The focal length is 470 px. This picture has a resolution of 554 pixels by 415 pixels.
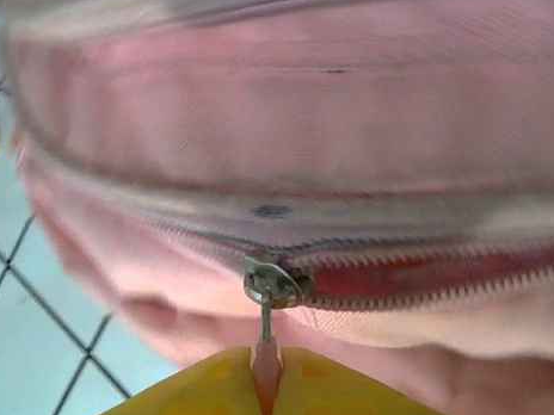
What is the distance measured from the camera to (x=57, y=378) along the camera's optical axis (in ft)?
0.979

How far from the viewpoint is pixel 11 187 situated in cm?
33.9

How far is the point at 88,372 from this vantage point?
0.944ft

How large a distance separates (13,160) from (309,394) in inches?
13.49

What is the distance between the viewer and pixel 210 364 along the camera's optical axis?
0.082 metres

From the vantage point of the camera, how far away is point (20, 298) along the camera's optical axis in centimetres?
32.2

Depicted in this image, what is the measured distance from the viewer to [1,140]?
1.148ft

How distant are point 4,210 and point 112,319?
0.440 feet

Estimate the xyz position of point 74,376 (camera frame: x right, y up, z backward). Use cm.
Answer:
(-12.8, -10.7, -29.2)

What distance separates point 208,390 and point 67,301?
263 mm

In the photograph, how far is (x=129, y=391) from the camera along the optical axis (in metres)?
0.273

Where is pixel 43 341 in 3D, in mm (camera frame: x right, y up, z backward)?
(-156, -90, -307)

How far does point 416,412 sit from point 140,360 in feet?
0.773

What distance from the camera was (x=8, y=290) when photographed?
327 millimetres

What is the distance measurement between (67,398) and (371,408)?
28.3cm

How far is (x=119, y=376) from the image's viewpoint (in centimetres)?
27.7

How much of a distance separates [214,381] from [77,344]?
254 millimetres

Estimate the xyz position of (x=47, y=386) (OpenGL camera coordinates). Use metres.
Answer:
(-0.151, -0.118, -0.302)
